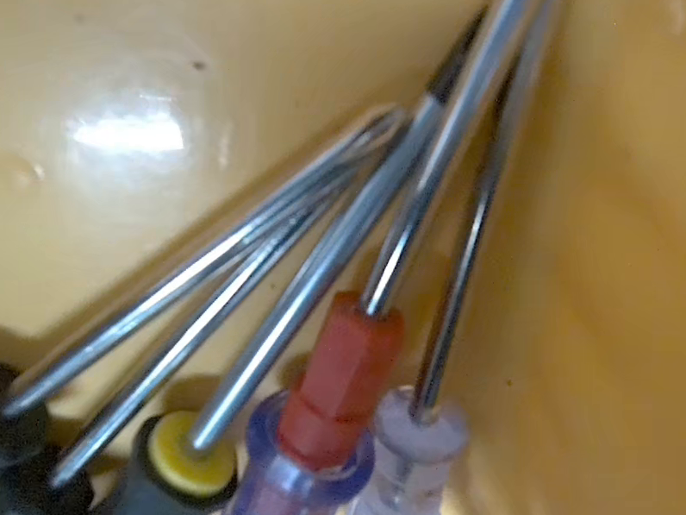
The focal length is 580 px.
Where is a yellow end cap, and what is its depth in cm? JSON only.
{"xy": [200, 475], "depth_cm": 9.4}
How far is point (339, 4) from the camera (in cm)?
7.5
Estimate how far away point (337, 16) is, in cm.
7.6
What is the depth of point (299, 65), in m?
0.079
